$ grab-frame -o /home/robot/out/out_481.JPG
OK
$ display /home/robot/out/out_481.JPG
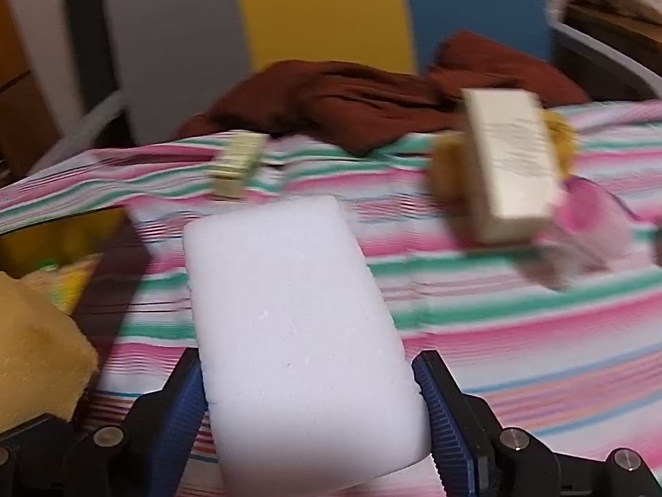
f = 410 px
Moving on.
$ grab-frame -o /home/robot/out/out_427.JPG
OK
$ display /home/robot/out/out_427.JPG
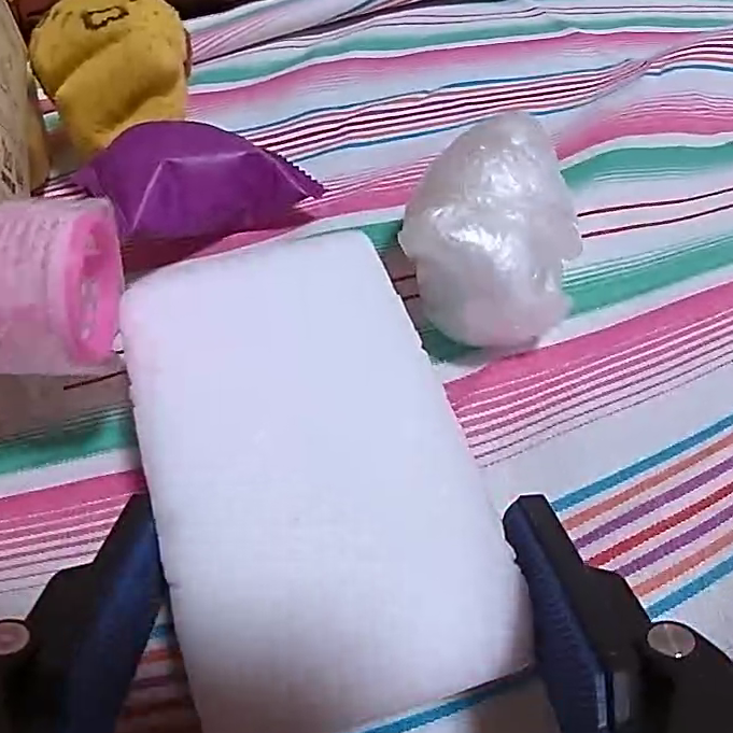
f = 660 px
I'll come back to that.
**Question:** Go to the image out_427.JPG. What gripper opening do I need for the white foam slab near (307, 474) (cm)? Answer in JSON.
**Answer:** {"value_cm": 5.6}

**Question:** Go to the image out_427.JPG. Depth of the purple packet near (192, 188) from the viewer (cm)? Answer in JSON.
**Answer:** {"value_cm": 17.7}

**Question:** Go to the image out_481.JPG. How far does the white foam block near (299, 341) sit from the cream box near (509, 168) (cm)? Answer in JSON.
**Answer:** {"value_cm": 19.0}

